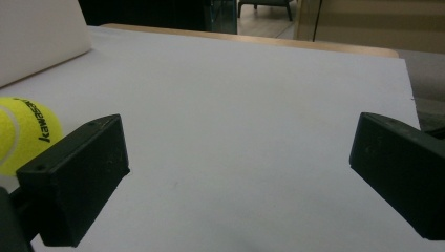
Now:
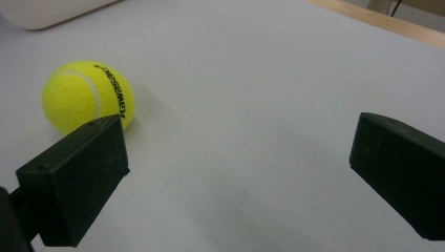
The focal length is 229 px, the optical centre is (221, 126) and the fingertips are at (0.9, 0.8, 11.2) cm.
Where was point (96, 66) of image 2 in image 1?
[15, 99]
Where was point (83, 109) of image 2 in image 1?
[0, 135]
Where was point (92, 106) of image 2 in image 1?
[10, 131]
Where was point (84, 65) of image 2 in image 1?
[2, 99]
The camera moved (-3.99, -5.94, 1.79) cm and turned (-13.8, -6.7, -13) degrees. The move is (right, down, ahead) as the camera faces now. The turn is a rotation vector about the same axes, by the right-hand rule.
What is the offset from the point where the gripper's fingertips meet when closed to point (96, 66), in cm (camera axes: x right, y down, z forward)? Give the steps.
In image 1: (15, 99)
Lens distortion: small
Corrected for the turn = (15, 99) rotated by (13.8, 6.7, 13) degrees = (62, 2)
Shift in y = 2 - 66 = -64 px
Pixels from centre = 2 - 126 = -124 px
Depth = (focal length * move down - pixels from centre * move ahead) / shift = (229 * (-5.94) - (-124) * 1.79) / (-64) = (-1360.26 - (-221.96)) / (-64) = -1138.3 / (-64) = 17.8 cm
Right of the camera ≈ -9.9 cm
Down from the camera ≈ -4.7 cm
Offset = (right, down, depth) - fingertips = (-9.9, -4.7, 17.8) - (0.9, 0.8, 11.2) = (-10.8, -5.5, 6.6) cm
Between the fingers? no
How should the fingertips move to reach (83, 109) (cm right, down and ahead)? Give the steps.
In image 1: (0, 135)
Lens distortion: small
Corrected for the turn = (0, 135) rotated by (13.8, 6.7, 13) degrees = (48, 37)
Shift in y = 37 - 109 = -72 px
Pixels from centre = 37 - 126 = -89 px
Depth = (focal length * move down - pixels from centre * move ahead) / shift = (229 * (-5.94) - (-89) * 1.79) / (-72) = (-1360.26 - (-159.31)) / (-72) = -1200.95 / (-72) = 16.7 cm
Right of the camera = (x - centre x) * depth / focal length = (83 - 221) * 16.7 / 229 = -10.1 cm
Down from the camera = (y - centre y) * depth / focal length = (109 - 126) * 16.7 / 229 = -1.2 cm
Offset = (right, down, depth) - fingertips = (-10.1, -1.2, 16.7) - (0.9, 0.8, 11.2) = (-11.0, -2.0, 5.5) cm
Between the fingers? no
